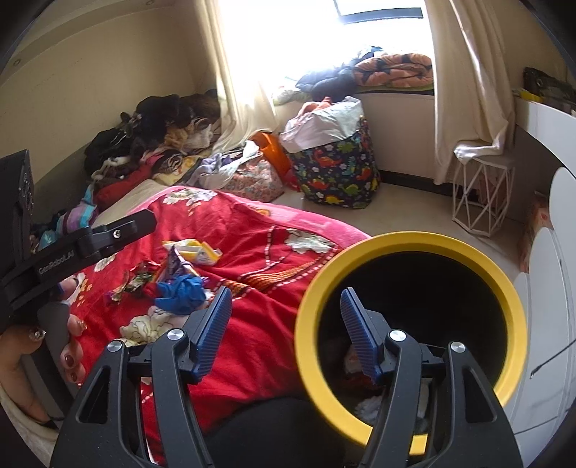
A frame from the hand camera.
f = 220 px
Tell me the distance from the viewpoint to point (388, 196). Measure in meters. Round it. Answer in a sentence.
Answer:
Its depth is about 1.30 metres.
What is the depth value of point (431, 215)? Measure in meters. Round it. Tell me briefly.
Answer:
1.06 metres, roughly.
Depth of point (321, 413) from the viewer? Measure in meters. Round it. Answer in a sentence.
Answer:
The depth is 0.13 metres.
